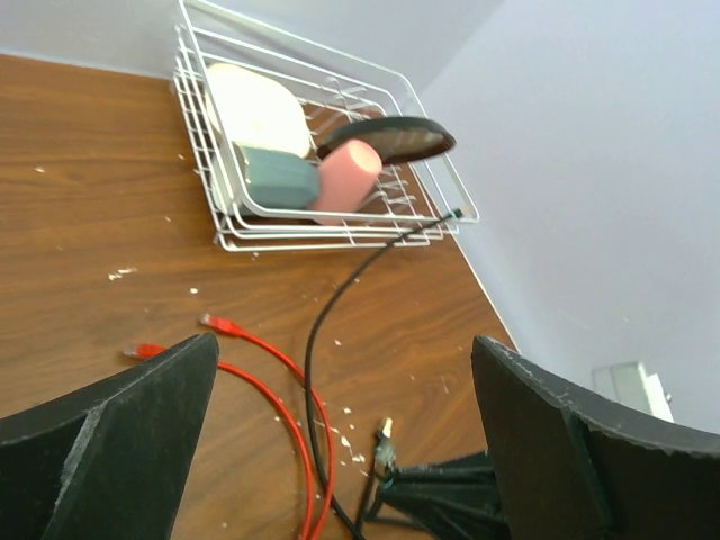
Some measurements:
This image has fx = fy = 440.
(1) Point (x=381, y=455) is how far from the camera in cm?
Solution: Looks like 50.5 cm.
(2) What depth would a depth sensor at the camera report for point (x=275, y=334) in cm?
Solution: 49.7 cm or so.
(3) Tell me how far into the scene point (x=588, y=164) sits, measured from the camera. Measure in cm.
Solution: I'd estimate 71.8 cm.
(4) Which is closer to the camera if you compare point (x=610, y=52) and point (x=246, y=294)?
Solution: Point (x=246, y=294), by the look of it.
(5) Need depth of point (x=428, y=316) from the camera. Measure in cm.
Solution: 67.9 cm.
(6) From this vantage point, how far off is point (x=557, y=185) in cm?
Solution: The depth is 75.6 cm.
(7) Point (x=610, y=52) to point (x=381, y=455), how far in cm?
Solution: The distance is about 68.2 cm.
